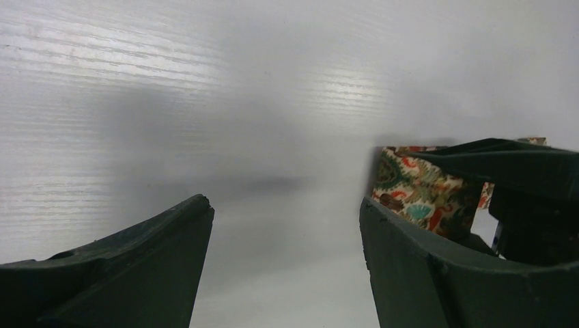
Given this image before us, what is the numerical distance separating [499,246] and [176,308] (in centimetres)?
22.5

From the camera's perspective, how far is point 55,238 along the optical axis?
153mm

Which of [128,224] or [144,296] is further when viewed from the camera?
[128,224]

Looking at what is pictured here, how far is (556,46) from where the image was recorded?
32.3cm

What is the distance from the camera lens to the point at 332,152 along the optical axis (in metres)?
0.219

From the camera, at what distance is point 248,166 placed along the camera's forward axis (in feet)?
0.630

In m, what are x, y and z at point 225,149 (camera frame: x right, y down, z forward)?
(-0.042, -0.011, 0.183)

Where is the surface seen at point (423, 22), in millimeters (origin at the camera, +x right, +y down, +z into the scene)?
(103, -115, 232)

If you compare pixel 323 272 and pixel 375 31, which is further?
pixel 323 272

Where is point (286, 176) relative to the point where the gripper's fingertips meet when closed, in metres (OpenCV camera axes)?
(0.000, -0.010, 0.057)

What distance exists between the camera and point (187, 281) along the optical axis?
11.6 cm

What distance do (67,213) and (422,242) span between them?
0.169 meters

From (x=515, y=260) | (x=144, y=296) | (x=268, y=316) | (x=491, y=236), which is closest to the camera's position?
(x=144, y=296)

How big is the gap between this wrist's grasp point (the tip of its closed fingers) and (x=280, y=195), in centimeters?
5.8

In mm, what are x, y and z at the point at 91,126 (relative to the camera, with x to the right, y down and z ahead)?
(-103, -21, 149)

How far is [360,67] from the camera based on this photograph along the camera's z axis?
21.4 centimetres

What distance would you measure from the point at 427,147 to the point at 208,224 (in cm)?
18.4

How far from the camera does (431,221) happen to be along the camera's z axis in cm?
21.7

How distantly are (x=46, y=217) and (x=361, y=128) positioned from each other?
202mm

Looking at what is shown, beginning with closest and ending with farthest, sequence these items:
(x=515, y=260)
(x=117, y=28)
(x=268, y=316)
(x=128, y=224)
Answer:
1. (x=117, y=28)
2. (x=128, y=224)
3. (x=515, y=260)
4. (x=268, y=316)

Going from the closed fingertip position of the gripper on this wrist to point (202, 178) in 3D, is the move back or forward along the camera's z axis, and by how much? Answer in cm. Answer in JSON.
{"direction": "forward", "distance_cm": 3.1}

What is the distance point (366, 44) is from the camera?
21.3 centimetres

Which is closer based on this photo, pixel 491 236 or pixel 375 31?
pixel 375 31

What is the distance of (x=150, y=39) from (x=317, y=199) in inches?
5.80

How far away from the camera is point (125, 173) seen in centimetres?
16.1

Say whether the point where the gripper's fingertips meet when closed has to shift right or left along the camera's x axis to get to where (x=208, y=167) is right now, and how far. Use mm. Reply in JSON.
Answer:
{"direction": "left", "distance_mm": 47}

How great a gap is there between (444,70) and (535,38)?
138mm
